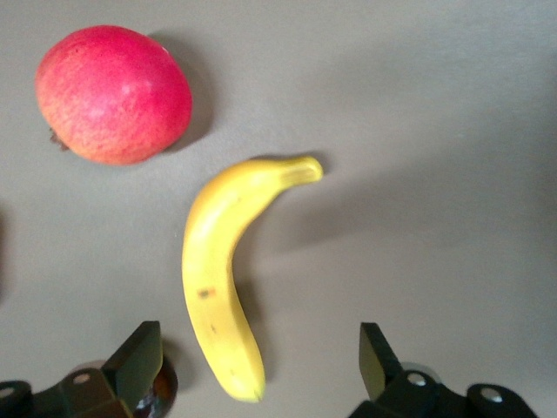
If someone pokes the right side of the plain red round fruit seen at (113, 91) from the camera's perspective, does it slide farther or closer with respect to the banana?
farther
With x set to the banana's center column, would img[:, :x] contain the plain red round fruit seen at (113, 91)'s center?
yes
Sliding a ruler held flat across the picture from its bottom edge upward, which of the banana or the plain red round fruit seen at (113, 91) does the ruler reach first?
the banana
Sorting by position in the frame with the highest in the image listed first, which of the plain red round fruit seen at (113, 91) or the banana comes first?
the plain red round fruit
